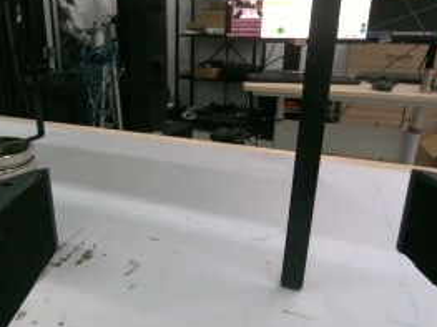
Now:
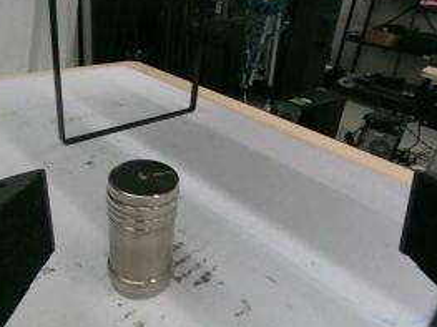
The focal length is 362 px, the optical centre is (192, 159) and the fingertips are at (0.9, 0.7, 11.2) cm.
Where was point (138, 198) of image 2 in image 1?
out of view
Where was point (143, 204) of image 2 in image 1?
out of view
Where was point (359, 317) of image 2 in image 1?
[238, 243]
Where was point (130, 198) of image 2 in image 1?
out of view
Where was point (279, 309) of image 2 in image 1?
[167, 257]
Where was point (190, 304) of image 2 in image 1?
[75, 280]
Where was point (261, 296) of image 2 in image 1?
[147, 253]
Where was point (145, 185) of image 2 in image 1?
out of view
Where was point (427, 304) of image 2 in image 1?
[287, 219]
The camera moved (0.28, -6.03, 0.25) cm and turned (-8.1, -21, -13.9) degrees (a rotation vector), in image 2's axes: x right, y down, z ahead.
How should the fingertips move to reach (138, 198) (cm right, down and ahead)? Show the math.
Match in image 1: out of view, so can't triangulate
Depth by eye ≈ 18.8 cm
Right of the camera = (x - centre x) × depth / focal length = (138 - 192) × 18.8 / 362 = -2.8 cm
Down from the camera = (y - centre y) × depth / focal length = (198 - 159) × 18.8 / 362 = 2.0 cm
From the fingertips = (right, down, depth) - fingertips = (-2.8, 2.0, 18.8) - (0.9, 0.7, 11.2) = (-3.7, 1.3, 7.6) cm
Between the fingers? no
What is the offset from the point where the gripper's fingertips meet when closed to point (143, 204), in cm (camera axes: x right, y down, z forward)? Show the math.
Match in image 1: out of view, so can't triangulate
Depth by eye ≈ 18.9 cm
Right of the camera = (x - centre x) × depth / focal length = (143 - 192) × 18.9 / 362 = -2.6 cm
Down from the camera = (y - centre y) × depth / focal length = (204 - 159) × 18.9 / 362 = 2.3 cm
From the fingertips = (right, down, depth) - fingertips = (-2.6, 2.3, 18.9) - (0.9, 0.7, 11.2) = (-3.5, 1.6, 7.7) cm
Between the fingers? no
